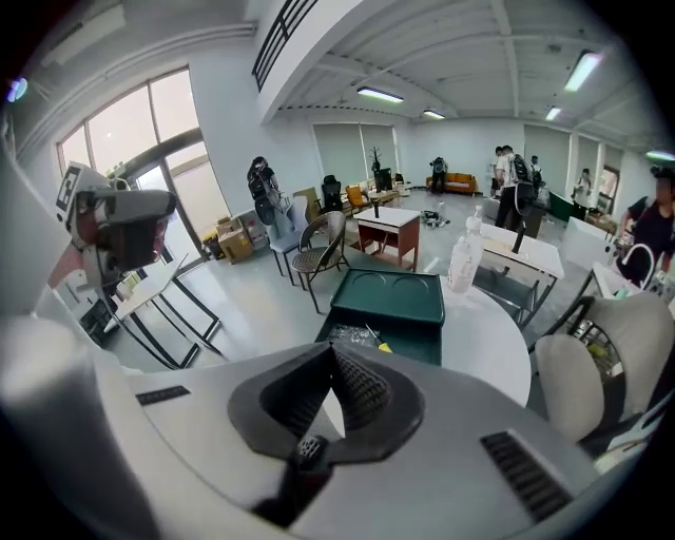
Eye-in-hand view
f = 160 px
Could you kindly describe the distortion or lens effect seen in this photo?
Strong fisheye distortion with dark corners.

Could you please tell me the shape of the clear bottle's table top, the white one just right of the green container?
The white table top has a rounded, curved edge.

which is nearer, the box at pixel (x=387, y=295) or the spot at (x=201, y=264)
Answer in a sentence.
The box at pixel (x=387, y=295) sits closer.

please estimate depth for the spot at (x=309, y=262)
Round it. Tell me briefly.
Estimated at 1.3 meters.

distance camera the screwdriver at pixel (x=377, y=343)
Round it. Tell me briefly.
About 0.3 meters from the camera.

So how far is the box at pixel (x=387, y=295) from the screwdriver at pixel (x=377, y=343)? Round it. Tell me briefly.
~0.1 meters

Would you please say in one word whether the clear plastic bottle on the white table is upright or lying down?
Upright

